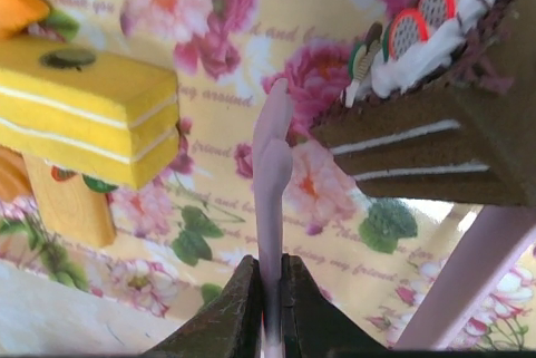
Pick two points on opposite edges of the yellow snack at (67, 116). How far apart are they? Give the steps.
Physical size ≈ 3.9 cm
Edges: (54, 162), (88, 50)
Apparent size = √((88 − 54)² + (162 − 50)²) = 117 px
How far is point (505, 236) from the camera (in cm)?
11.6
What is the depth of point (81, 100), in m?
0.142
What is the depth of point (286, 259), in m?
0.139
